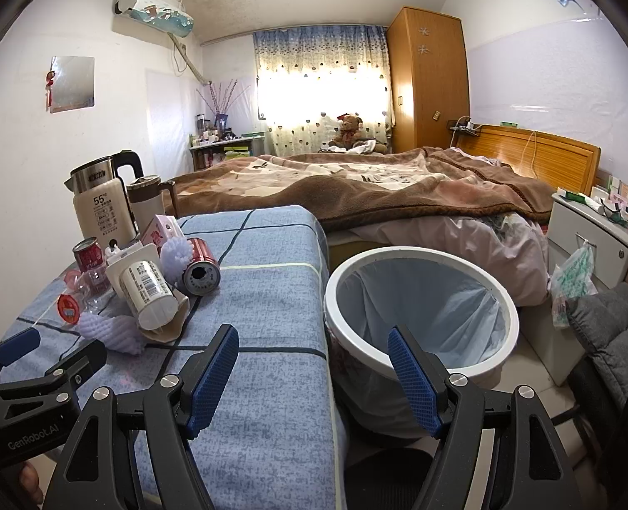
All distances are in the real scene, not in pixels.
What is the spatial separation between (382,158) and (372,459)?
6.367ft

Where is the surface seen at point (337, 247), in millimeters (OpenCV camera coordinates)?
(69, -22, 746)

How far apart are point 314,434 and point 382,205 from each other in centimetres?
64.4

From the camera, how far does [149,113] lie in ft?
5.181

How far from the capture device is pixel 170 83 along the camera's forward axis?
1.768 metres

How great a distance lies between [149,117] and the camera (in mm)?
1599

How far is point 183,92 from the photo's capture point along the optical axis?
6.644ft

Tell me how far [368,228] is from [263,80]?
2.615 m

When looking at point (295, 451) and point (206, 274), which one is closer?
point (295, 451)

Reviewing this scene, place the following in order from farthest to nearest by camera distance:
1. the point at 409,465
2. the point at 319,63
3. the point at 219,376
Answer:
the point at 319,63
the point at 409,465
the point at 219,376

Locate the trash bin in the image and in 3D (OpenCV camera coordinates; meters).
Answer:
[421, 313], at (0.173, 0.093, 0.381)

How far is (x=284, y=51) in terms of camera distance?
7.176 feet

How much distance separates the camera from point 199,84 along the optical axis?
2296 millimetres

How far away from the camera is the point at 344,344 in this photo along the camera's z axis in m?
0.228

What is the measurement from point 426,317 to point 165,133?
8.120ft

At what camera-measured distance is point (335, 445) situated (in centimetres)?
14.4

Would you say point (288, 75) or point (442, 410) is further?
point (288, 75)

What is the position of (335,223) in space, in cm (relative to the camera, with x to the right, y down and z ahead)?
(6.0, -8.8, 71.7)
